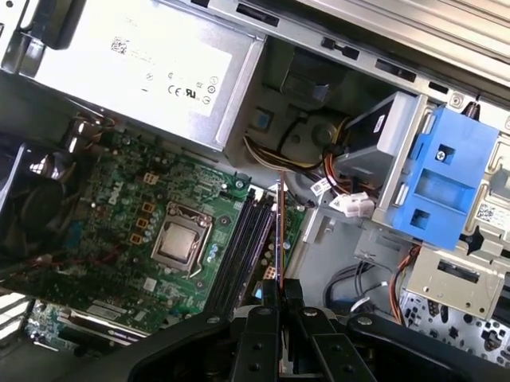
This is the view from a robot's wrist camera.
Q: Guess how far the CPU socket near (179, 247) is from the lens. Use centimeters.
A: It's roughly 34.0 cm from the lens.
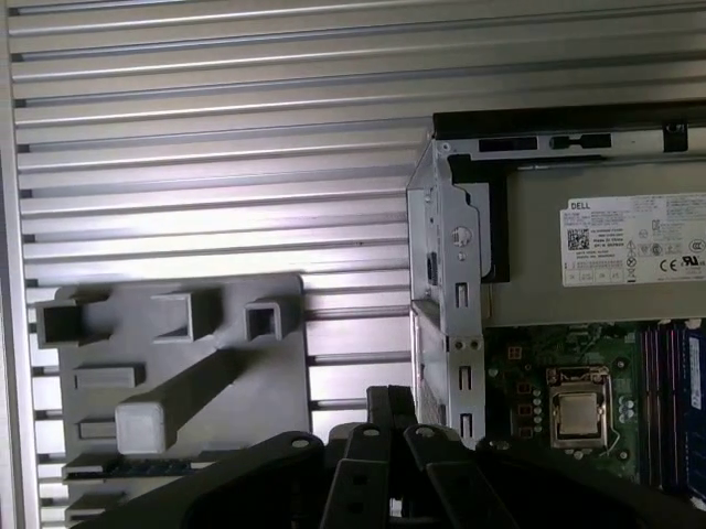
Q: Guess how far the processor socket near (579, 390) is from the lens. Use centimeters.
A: It's roughly 35.0 cm from the lens.
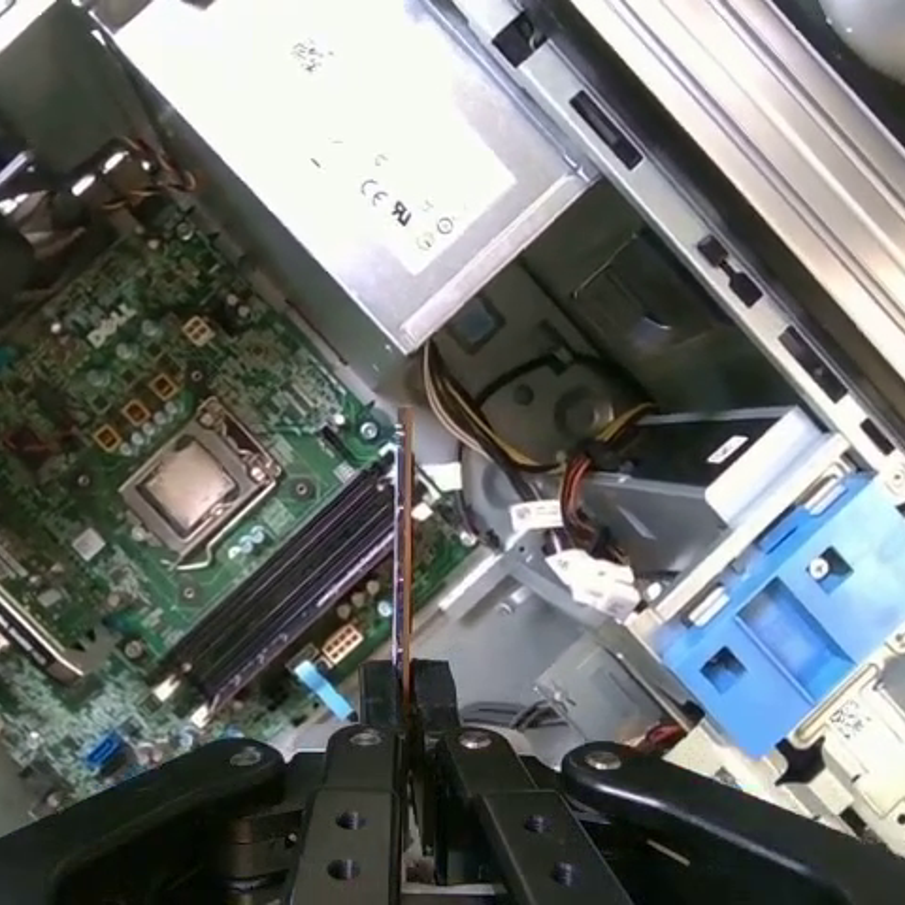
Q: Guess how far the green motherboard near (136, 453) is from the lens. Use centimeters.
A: It's roughly 36.2 cm from the lens.
